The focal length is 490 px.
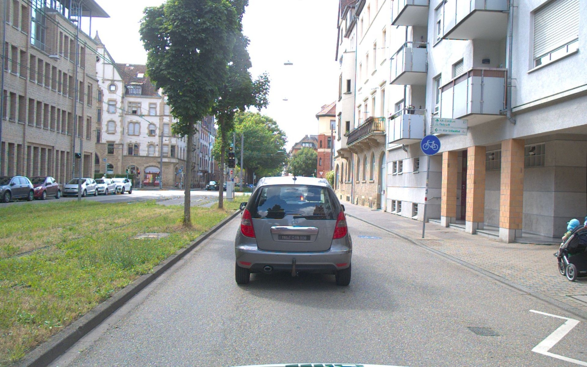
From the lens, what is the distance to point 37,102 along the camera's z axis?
130 ft

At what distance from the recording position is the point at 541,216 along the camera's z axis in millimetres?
14787

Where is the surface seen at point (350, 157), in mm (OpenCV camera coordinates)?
(4673, -1918, 43912)

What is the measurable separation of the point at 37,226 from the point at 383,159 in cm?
2205

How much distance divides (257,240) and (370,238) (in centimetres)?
806

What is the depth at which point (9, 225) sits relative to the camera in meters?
13.8

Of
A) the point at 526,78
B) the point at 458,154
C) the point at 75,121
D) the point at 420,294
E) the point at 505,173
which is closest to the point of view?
the point at 420,294

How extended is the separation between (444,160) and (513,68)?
597cm

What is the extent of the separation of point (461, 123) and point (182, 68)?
8.27 metres

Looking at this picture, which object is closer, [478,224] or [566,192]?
[566,192]

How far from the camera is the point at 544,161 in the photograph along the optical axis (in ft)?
48.5

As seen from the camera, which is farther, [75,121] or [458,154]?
[75,121]

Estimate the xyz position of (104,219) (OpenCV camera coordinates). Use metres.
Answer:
(-6.73, 1.28, 17.15)

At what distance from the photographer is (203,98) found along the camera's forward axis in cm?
1421

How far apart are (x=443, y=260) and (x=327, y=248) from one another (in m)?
4.85

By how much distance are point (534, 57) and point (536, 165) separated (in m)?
3.63

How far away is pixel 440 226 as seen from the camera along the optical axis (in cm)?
1934

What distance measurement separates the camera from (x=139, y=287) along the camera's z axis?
6803 millimetres

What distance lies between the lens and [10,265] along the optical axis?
7.95 m

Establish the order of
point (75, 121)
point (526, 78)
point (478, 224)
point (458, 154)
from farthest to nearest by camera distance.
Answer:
point (75, 121) > point (458, 154) > point (478, 224) > point (526, 78)

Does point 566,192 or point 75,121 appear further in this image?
point 75,121

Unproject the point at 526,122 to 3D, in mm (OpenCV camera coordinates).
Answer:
(6096, -1486, 13169)

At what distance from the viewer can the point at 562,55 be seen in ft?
38.8
